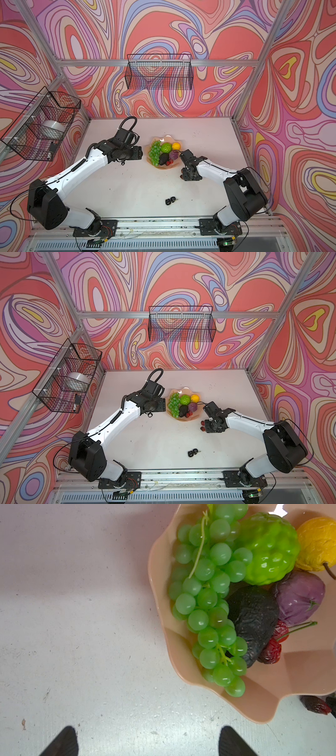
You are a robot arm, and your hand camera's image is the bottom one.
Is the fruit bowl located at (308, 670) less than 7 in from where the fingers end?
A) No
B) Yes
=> A
